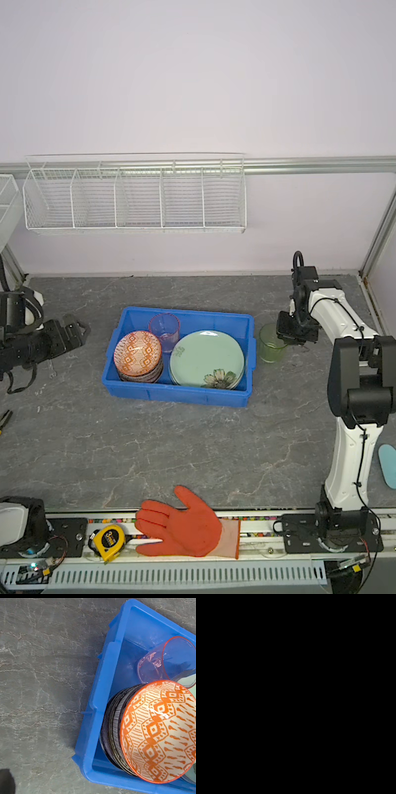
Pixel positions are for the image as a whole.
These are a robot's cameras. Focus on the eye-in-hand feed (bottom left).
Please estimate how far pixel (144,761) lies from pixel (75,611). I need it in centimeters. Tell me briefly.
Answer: In the real scene, pixel (144,761) and pixel (75,611) are separated by 26.4 centimeters, point to point.
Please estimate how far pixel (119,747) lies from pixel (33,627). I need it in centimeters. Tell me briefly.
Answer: In the real scene, pixel (119,747) and pixel (33,627) are separated by 22.7 centimeters, point to point.
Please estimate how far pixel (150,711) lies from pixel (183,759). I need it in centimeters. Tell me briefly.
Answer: In the real scene, pixel (150,711) and pixel (183,759) are separated by 7.2 centimeters, point to point.
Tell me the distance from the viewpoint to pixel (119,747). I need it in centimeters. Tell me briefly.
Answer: Pixel (119,747) appears at a camera distance of 24.7 centimeters.
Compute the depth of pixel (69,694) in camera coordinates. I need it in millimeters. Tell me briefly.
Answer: Relative to the camera, pixel (69,694) sits at a depth of 343 millimeters.
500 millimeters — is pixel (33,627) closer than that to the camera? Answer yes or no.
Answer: yes
